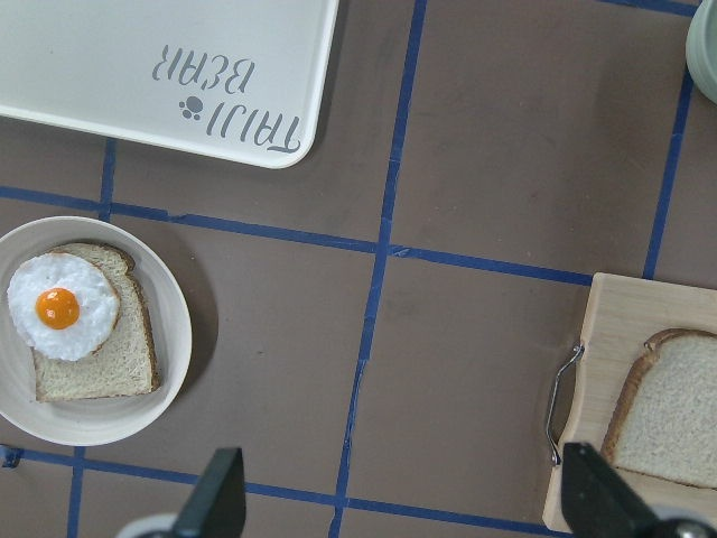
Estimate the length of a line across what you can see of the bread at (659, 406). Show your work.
Actual span ≈ 12.9 cm
Opposite edges: (659, 333), (659, 476)
Span in the image = 476 - 333 = 143 px
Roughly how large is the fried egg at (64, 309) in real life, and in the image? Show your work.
Actual span ≈ 9.2 cm
Opposite edges: (34, 258), (90, 352)
Span in the image = sqrt((90 - 34)^2 + (352 - 258)^2) = 109 px
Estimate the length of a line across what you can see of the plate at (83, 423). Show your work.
Actual span ≈ 19.5 cm
Opposite edges: (95, 220), (95, 444)
Span in the image = 444 - 220 = 224 px
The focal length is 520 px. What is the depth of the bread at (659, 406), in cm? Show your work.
Distance = focal length * actual span / span in the image = 520 * 12.9 / 143 = 46.9 cm
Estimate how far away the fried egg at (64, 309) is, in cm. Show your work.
Distance = focal length * actual span / span in the image = 520 * 9.2 / 109 = 43.9 cm
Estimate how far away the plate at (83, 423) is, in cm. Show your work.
Distance = focal length * actual span / span in the image = 520 * 19.5 / 224 = 45.3 cm
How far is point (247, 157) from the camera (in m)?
0.446
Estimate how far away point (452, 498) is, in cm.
48.4
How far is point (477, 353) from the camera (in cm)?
46.9
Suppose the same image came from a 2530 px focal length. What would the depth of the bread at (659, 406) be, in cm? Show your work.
Distance = focal length * actual span / span in the image = 2530 * 12.9 / 143 = 228.2 cm
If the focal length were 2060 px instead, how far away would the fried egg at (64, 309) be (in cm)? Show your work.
Distance = focal length * actual span / span in the image = 2060 * 9.2 / 109 = 173.9 cm
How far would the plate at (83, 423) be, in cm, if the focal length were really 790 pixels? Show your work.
Distance = focal length * actual span / span in the image = 790 * 19.5 / 224 = 68.8 cm
